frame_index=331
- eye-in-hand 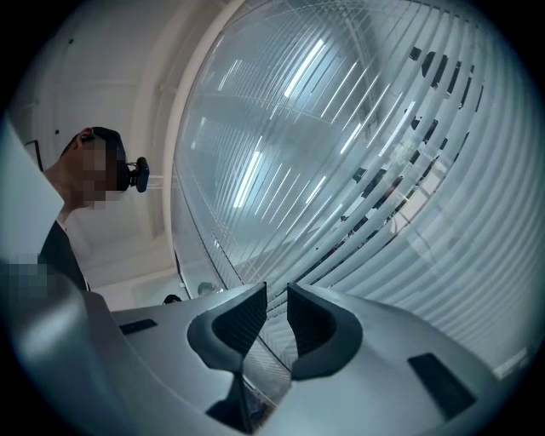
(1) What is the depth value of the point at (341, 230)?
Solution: The photo places the point at (341, 230) at a depth of 17 centimeters.
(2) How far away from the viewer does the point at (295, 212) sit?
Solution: From where the picture was taken, the point at (295, 212) is about 21 centimeters away.
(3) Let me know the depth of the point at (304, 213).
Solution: The point at (304, 213) has a depth from the camera of 20 centimeters.
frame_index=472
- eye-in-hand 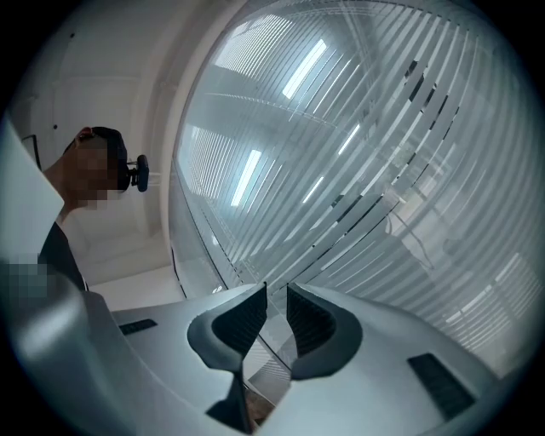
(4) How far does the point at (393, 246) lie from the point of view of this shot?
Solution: Relative to the camera, the point at (393, 246) sits at a depth of 13 centimeters.
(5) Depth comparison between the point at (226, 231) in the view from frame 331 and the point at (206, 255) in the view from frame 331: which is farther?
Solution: Between the point at (226, 231) in the view from frame 331 and the point at (206, 255) in the view from frame 331, the greater distance from the camera belongs to the point at (206, 255) in the view from frame 331.
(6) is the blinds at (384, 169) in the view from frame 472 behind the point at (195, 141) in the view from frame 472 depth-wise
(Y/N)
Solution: N.
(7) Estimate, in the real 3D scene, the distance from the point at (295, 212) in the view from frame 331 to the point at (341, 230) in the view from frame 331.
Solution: As the crow flies, the point at (295, 212) in the view from frame 331 to the point at (341, 230) in the view from frame 331 is 8 centimeters.
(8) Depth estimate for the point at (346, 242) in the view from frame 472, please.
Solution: The z-distance from the camera to the point at (346, 242) in the view from frame 472 is 17 centimeters.
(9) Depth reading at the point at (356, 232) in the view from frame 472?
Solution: The point at (356, 232) in the view from frame 472 lies at roughly 16 centimeters from the camera.
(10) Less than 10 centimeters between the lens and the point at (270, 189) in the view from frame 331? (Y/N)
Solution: N.
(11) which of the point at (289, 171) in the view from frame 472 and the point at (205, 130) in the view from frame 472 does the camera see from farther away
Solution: Of the point at (289, 171) in the view from frame 472 and the point at (205, 130) in the view from frame 472, the one sitting further away is the point at (205, 130) in the view from frame 472.
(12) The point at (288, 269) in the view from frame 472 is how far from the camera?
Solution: The distance between the lens and the point at (288, 269) in the view from frame 472 is 24 centimeters.
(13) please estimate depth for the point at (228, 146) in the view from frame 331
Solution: The camera depth at the point at (228, 146) in the view from frame 331 is 31 centimeters.
